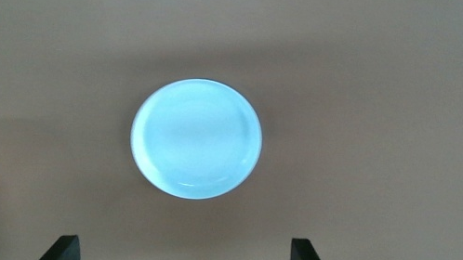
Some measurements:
Question: Tell me the width of the light blue plate at (196, 132) in the real world. Roughly is fine. Say it as you would aloud.
Answer: Seven inches.

Question: distance camera the light blue plate at (196, 132)
Roughly is fine. Say it as you would aloud.
Answer: Twenty-one inches.

